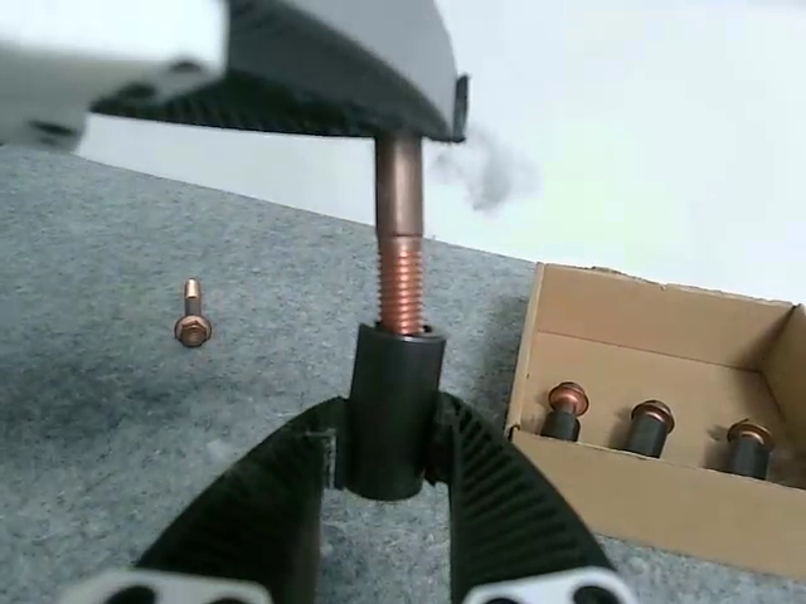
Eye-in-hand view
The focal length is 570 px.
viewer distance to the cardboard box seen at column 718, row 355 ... 35.4 cm.
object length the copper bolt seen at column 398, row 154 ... 4.0 cm.
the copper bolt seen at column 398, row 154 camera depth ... 11.5 cm.
